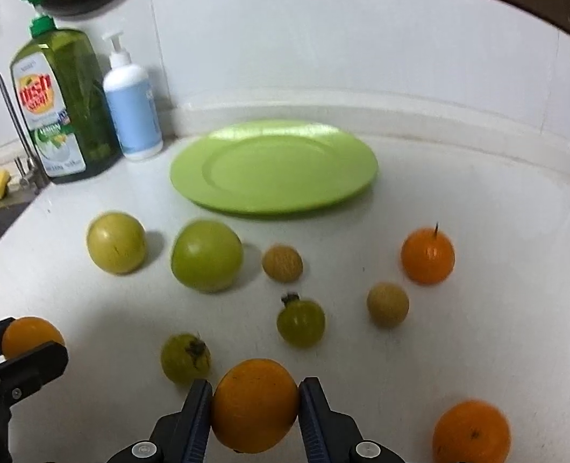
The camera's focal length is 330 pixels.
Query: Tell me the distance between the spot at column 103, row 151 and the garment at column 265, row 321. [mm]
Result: not in this picture
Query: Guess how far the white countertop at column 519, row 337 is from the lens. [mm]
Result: 190 millimetres
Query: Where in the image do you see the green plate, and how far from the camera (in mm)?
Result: column 275, row 168, 367 millimetres
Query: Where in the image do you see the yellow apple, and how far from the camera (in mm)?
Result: column 117, row 250, 224 millimetres
